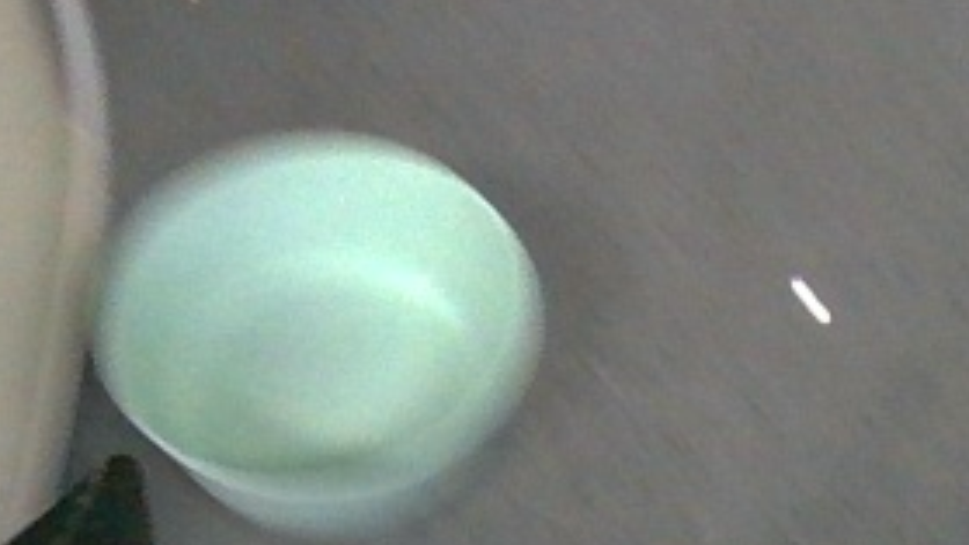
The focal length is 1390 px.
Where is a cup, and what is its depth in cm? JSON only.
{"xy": [324, 310], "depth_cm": 39.8}
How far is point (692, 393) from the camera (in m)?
0.39
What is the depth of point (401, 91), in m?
0.46
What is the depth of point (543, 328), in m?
0.40
